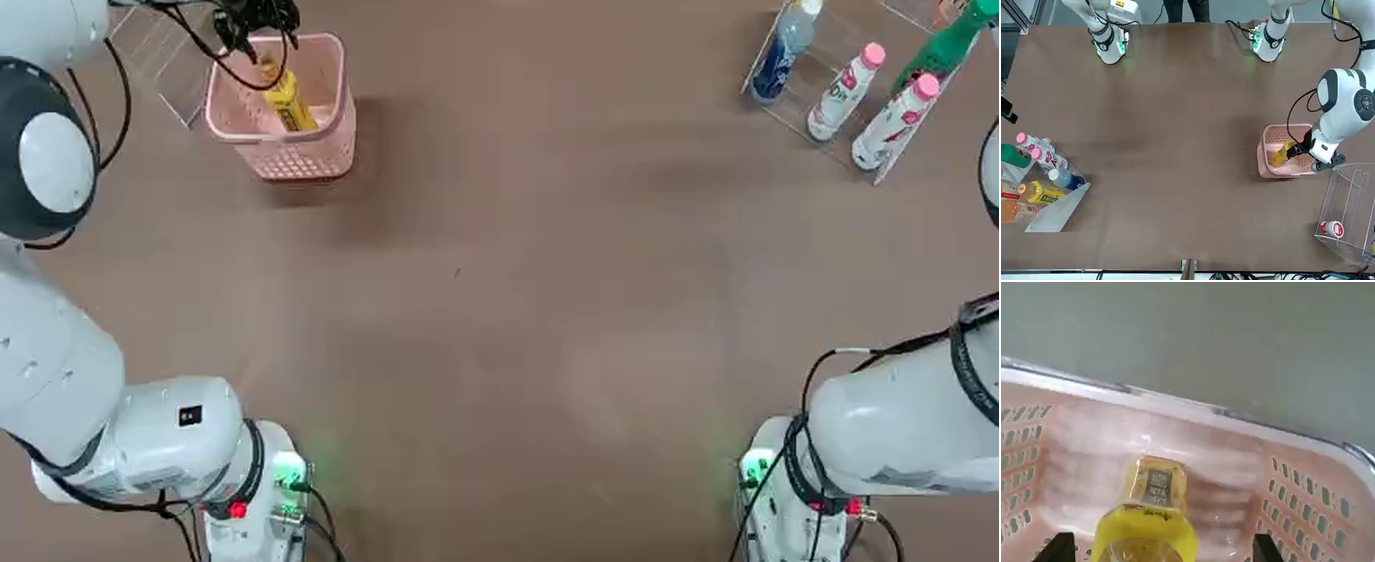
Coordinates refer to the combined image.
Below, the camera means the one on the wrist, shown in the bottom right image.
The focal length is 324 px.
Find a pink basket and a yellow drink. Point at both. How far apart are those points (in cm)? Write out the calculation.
Pink basket: pixel (1314, 505), depth ≈ 25.2 cm
Yellow drink: pixel (1140, 550), depth ≈ 16.5 cm
Difference in the image plane ≈ 12.4 cm
Depth difference = 25.2 − 16.5 = 8.7 cm
Straight-line distance = √(difference in the image plane² + depth difference²) = √(12.4² + 8.7²) = 15.1 cm
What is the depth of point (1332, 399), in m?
0.352
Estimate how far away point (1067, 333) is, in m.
0.329
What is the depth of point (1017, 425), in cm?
27.1
